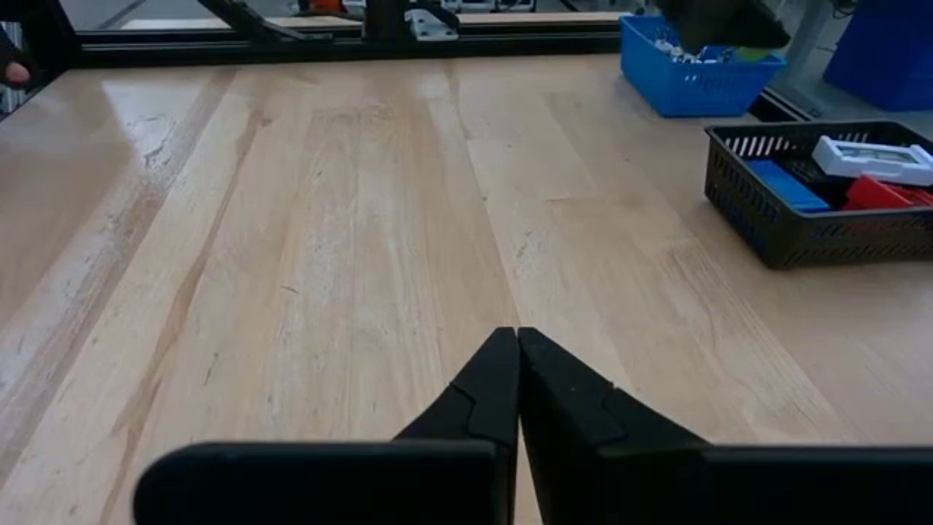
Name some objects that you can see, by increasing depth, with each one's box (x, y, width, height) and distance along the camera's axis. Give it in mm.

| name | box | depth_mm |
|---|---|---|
| black plastic basket | [706, 121, 227, 147] | 286 |
| red plastic object | [843, 175, 90, 35] | 300 |
| white plastic device | [812, 136, 121, 51] | 314 |
| blue box | [746, 160, 85, 53] | 330 |
| blue plastic bin | [824, 0, 109, 111] | 2448 |

